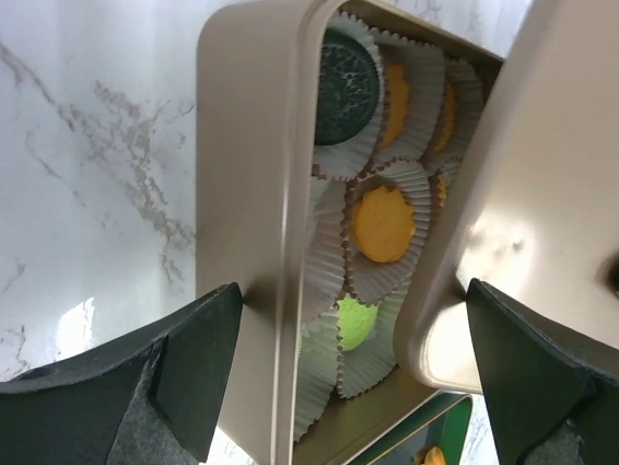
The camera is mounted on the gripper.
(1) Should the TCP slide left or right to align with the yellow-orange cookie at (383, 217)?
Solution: right
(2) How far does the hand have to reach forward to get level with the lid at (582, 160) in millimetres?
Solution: 55 millimeters
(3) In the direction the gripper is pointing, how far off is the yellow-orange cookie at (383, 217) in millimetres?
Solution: 78 millimeters
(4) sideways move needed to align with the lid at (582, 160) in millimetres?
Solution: right: 95 millimeters
